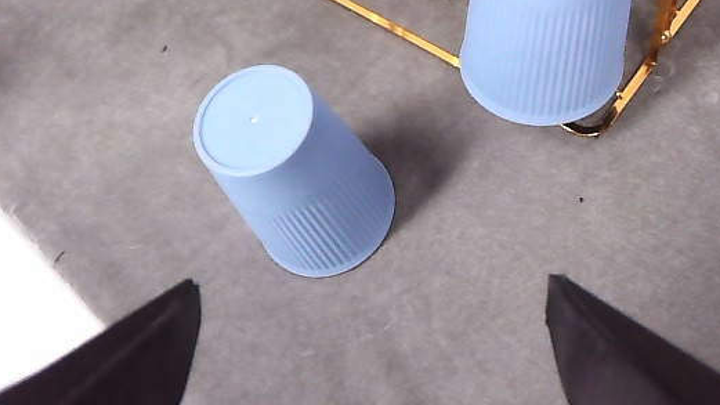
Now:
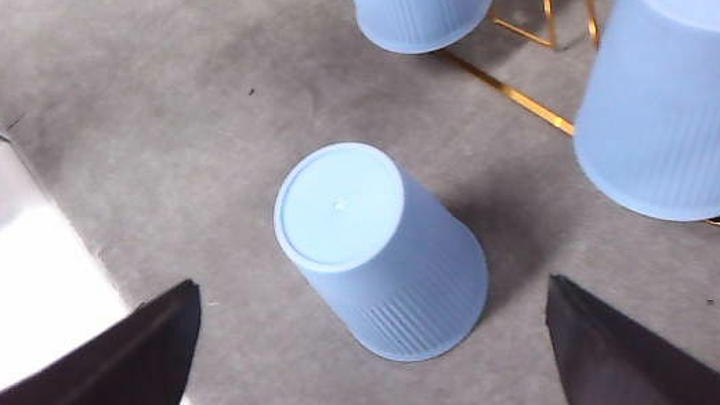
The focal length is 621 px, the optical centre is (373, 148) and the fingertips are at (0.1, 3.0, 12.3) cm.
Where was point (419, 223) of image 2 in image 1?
[329, 133]
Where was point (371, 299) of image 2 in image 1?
[286, 205]
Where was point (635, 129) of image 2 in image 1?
[506, 36]
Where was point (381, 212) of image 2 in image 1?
[292, 121]
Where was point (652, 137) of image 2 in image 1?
[521, 42]
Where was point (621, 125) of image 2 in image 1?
[496, 33]
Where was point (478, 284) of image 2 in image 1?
[386, 200]
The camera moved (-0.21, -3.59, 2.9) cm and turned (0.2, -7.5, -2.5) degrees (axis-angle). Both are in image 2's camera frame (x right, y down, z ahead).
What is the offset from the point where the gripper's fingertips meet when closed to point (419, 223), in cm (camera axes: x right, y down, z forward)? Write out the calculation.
Match in image 1: (329, 133)
Lens distortion: small
Without the rotation = (329, 133) rotated by (-0.2, 7.5, 2.5) degrees = (411, 135)
Parallax in y = 135 - 223 = -88 px
Pixels from centre = 135 - 148 = -13 px
Depth = (focal length × move down - pixels from centre × move ahead) / parallax = (621 × (-3.59) - (-13) × 2.9) / (-88) = (-2229.39 - (-37.7)) / (-88) = -2191.69 / (-88) = 24.9 cm
Right of the camera = (x - centre x) × depth / focal length = (419 - 373) × 24.9 / 621 = 1.8 cm
Down from the camera = (y - centre y) × depth / focal length = (223 - 148) × 24.9 / 621 = 3.0 cm
From the fingertips = (right, down, depth) - fingertips = (1.8, 3.0, 24.9) - (0.1, 3.0, 12.3) = (1.7, 0.0, 12.6) cm
Is that point where the fingertips would close? no
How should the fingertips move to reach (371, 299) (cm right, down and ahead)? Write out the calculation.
Match in image 1: (286, 205)
Lens distortion: small
Without the rotation = (286, 205) rotated by (-0.2, 7.5, 2.5) degrees = (365, 205)
Parallax in y = 205 - 299 = -94 px
Pixels from centre = 205 - 148 = 57 px
Depth = (focal length × move down - pixels from centre × move ahead) / parallax = (621 × (-3.59) - 57 × 2.9) / (-94) = (-2229.39 - 165.3) / (-94) = -2394.69 / (-94) = 25.5 cm
Right of the camera = (x - centre x) × depth / focal length = (371 - 373) × 25.5 / 621 = -0.1 cm
Down from the camera = (y - centre y) × depth / focal length = (299 - 148) × 25.5 / 621 = 6.2 cm
From the fingertips = (right, down, depth) - fingertips = (-0.1, 6.2, 25.5) - (0.1, 3.0, 12.3) = (-0.2, 3.2, 13.2) cm
Is that point where the fingertips would close? no
